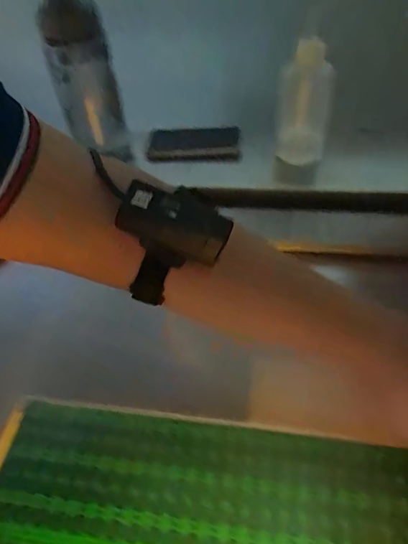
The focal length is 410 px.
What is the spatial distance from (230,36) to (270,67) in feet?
0.303

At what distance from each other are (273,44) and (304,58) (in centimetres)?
5.3

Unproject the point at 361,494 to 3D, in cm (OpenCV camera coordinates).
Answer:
(14.3, 20.2, 36.7)

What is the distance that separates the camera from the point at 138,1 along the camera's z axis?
0.727m

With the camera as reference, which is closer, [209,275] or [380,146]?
[209,275]

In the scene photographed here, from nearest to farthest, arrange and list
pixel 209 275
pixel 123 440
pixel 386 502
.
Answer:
pixel 209 275, pixel 386 502, pixel 123 440

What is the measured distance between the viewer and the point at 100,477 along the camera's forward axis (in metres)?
0.392

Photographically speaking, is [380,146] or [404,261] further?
[380,146]

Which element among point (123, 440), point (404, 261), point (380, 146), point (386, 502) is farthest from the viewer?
point (380, 146)

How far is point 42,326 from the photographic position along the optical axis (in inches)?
25.67

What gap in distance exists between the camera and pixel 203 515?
367 millimetres

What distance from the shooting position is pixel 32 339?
0.652 m

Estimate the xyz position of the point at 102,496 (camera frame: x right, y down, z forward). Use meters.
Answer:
(-0.095, 0.211, 0.381)

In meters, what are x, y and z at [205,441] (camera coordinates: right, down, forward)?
(0.001, 0.170, 0.406)

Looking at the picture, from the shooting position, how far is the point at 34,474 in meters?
0.396

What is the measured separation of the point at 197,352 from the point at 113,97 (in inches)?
15.52

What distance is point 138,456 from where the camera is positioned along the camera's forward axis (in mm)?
403

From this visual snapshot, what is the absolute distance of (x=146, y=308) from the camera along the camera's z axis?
621 mm

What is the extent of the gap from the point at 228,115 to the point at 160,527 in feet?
2.359

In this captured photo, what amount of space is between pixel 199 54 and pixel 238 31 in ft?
0.527

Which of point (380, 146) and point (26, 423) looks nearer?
point (26, 423)

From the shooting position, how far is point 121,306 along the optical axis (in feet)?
2.071

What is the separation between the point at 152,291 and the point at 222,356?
312 millimetres
